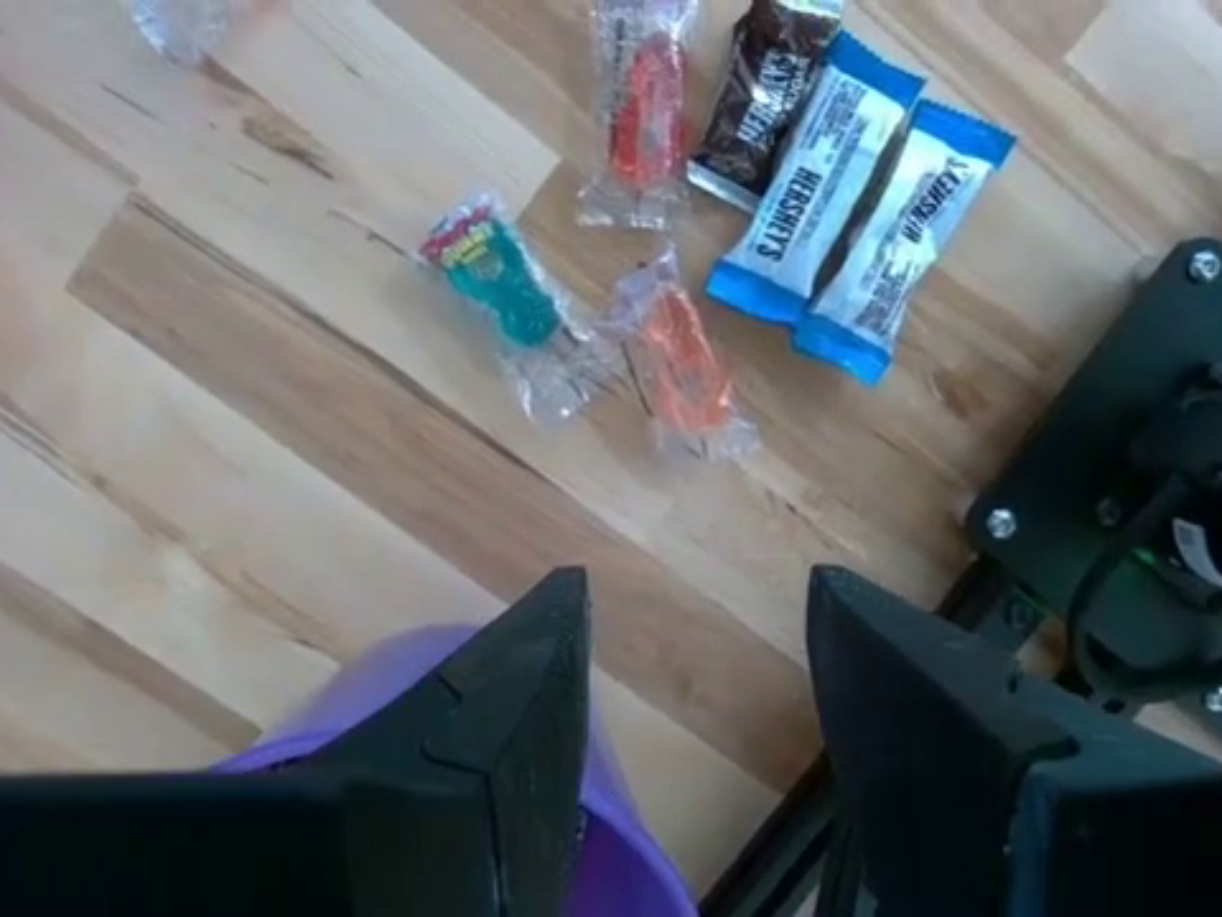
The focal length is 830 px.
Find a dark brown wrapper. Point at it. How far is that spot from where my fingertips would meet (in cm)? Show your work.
Where the fingertips would meet: pixel (711, 598), depth ≈ 10.9 cm
Dark brown wrapper: pixel (782, 80), depth ≈ 26.1 cm
Forward = object depth − fingertip depth = 26.1 − 10.9 = 15.2 cm
Right of the fingertips ≈ 3.7 cm
Down from the fingertips ≈ -13.8 cm
Straight-line distance = √(forward² + right² + down²) = √(15.2² + 3.7² + (-13.8)²) = 20.9 cm
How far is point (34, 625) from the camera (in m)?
0.278
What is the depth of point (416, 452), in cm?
28.0
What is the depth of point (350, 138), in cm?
26.5
